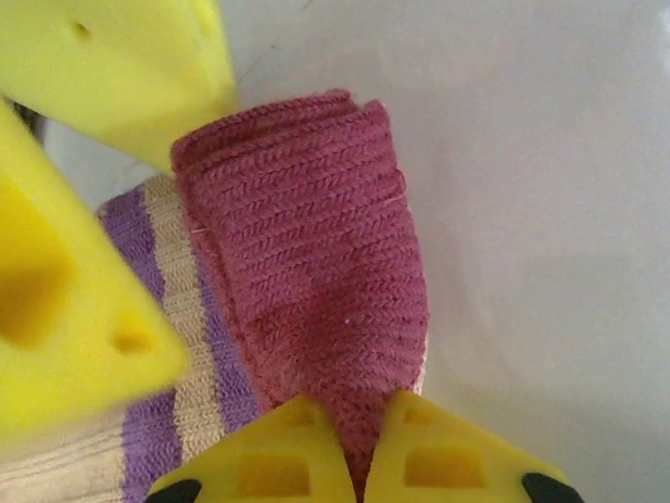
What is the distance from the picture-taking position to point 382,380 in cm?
8.5

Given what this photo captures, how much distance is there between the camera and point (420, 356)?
0.301ft

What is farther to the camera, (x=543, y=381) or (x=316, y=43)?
(x=316, y=43)

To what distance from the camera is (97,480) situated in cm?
12.2

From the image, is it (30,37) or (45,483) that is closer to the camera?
(30,37)

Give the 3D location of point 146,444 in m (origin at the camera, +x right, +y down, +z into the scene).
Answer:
(-0.043, 0.044, 0.116)

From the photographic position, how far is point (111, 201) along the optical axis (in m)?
0.131

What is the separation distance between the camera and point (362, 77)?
0.366 feet

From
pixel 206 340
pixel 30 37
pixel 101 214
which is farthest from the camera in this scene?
pixel 101 214

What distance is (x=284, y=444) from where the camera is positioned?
0.074 meters

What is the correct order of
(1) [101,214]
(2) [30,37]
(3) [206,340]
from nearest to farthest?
1. (2) [30,37]
2. (3) [206,340]
3. (1) [101,214]

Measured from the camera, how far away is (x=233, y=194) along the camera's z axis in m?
0.089

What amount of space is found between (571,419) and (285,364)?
0.173 ft

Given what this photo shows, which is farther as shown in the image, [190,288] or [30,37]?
[190,288]

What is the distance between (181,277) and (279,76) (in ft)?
0.177

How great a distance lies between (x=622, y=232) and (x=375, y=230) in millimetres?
45

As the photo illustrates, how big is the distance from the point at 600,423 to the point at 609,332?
1.6cm

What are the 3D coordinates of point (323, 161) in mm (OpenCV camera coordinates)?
(-2, -17, 91)

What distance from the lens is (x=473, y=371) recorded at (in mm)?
95

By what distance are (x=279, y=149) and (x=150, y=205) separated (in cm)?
5.1

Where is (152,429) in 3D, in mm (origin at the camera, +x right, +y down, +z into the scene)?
(-42, 41, 115)

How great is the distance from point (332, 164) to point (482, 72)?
0.128 ft

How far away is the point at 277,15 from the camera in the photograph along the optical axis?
123 mm
